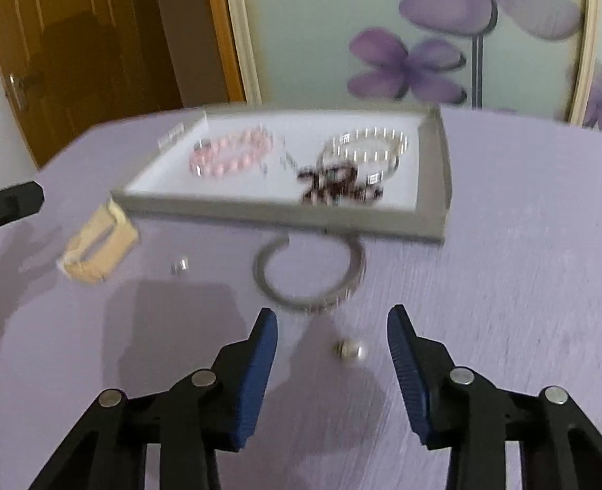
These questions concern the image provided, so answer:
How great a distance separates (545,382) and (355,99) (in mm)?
734

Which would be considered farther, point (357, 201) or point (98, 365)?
point (357, 201)

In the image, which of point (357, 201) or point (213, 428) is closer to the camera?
point (213, 428)

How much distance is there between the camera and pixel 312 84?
2.375ft

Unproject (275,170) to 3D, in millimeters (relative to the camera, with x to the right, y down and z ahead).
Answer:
(-24, -68, 295)

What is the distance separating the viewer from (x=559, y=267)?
165 millimetres

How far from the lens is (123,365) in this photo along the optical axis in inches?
6.68

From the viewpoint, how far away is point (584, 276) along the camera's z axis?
6.12 inches

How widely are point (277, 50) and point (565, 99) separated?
0.711 meters

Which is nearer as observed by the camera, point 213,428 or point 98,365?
point 213,428

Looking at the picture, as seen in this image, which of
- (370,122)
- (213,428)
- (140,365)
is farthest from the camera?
(370,122)

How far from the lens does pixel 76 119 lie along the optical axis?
3.717 ft

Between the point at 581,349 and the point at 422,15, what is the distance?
683 mm

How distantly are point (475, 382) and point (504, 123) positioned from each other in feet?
1.213

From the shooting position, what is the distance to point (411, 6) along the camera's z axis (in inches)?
20.39

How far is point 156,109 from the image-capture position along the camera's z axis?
1.635m

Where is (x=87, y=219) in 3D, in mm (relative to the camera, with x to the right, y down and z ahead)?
(-235, -24, 299)

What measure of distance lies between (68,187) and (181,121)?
203 millimetres

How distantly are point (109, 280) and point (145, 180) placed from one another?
13.1cm

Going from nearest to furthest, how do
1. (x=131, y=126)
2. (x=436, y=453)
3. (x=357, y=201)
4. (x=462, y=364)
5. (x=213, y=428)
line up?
(x=213, y=428) → (x=436, y=453) → (x=462, y=364) → (x=357, y=201) → (x=131, y=126)

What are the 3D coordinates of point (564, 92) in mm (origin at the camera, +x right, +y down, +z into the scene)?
(603, -354, 505)

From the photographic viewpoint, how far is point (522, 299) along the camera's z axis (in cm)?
15.8

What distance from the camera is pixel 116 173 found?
0.367 m
